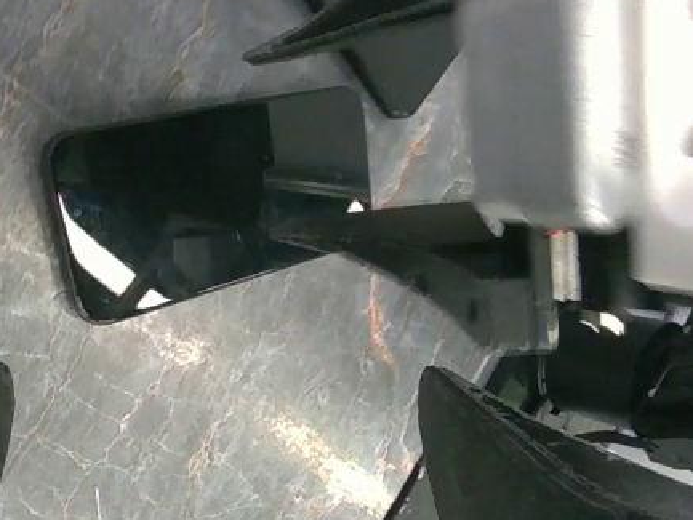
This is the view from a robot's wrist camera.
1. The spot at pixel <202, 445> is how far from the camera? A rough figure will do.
Maybe 11 inches.
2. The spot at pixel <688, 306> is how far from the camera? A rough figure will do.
Maybe 5 inches.
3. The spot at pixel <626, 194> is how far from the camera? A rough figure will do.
Maybe 4 inches.
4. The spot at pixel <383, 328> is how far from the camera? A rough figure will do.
Maybe 14 inches.
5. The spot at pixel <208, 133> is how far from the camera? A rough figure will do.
Maybe 10 inches.
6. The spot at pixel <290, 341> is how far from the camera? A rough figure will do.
Maybe 12 inches.
